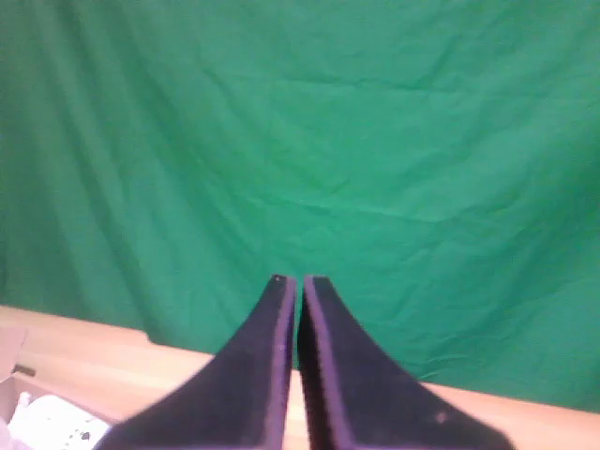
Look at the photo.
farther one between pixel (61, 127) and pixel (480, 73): pixel (61, 127)
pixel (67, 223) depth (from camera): 1.163 m
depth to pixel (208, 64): 0.949 m
